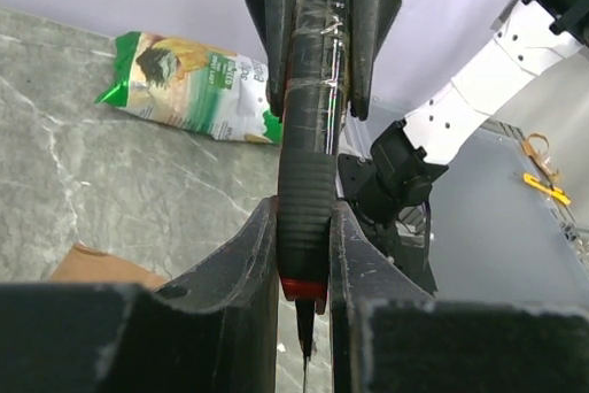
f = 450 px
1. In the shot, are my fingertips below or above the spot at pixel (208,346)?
The fingertips appear above the spot at pixel (208,346) in the shot.
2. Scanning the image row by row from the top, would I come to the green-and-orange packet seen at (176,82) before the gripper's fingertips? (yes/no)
Yes.
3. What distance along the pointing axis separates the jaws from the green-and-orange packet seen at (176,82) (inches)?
Looks like 12.1 inches.
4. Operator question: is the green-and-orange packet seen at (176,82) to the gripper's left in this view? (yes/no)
Yes.
